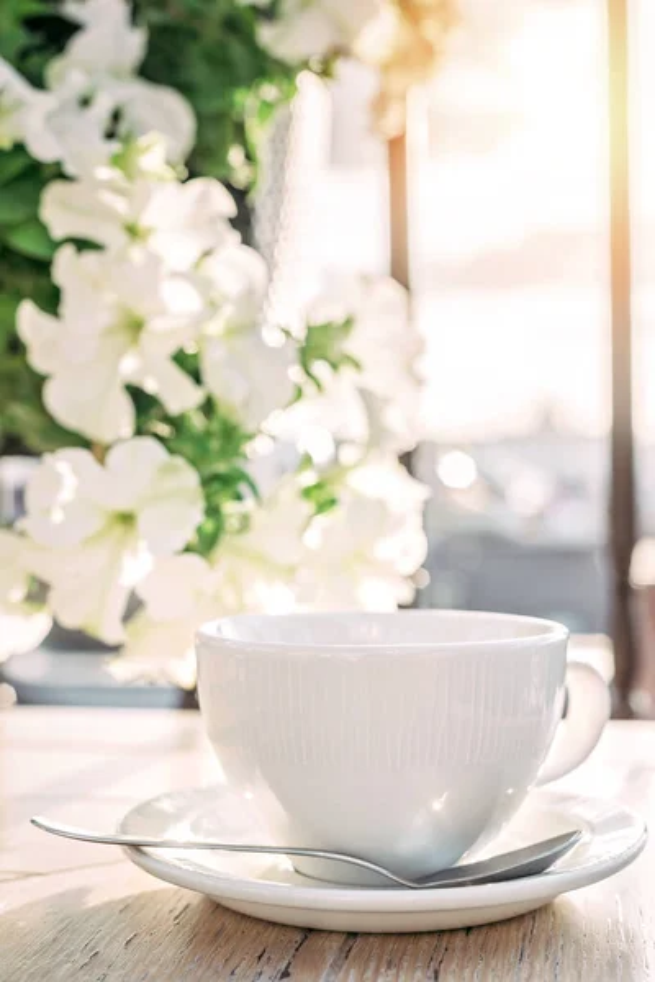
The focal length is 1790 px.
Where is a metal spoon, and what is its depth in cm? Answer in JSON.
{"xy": [429, 881], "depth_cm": 48.0}
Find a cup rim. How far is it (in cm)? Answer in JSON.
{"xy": [352, 648], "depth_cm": 46.5}
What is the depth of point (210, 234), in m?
0.567
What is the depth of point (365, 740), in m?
0.466
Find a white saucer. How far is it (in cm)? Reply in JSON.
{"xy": [377, 905], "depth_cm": 43.9}
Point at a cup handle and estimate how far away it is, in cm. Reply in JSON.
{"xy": [578, 722], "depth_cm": 54.7}
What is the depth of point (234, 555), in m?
0.602
